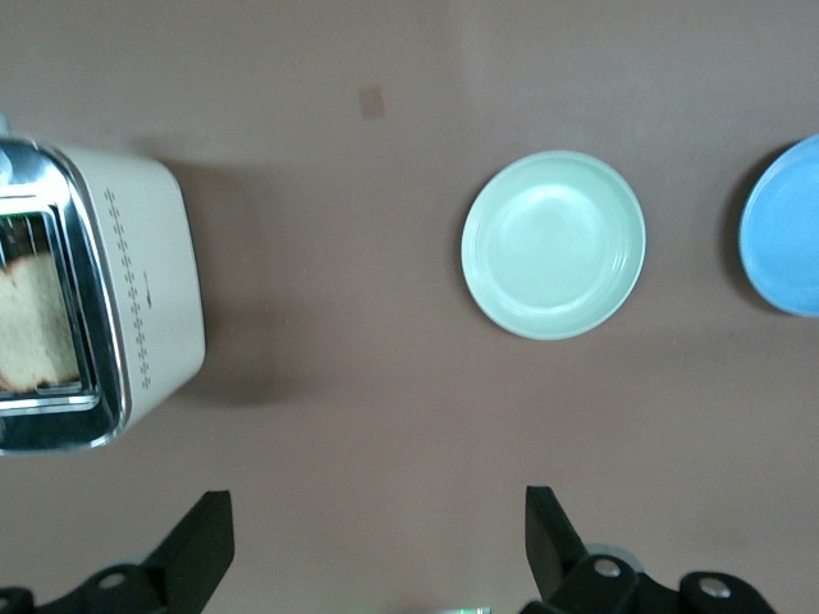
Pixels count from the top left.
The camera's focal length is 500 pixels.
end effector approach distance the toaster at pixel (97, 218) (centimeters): 22.4
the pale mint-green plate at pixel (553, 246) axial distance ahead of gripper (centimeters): 39.9
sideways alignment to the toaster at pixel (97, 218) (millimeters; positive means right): -232
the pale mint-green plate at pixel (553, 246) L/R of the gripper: right
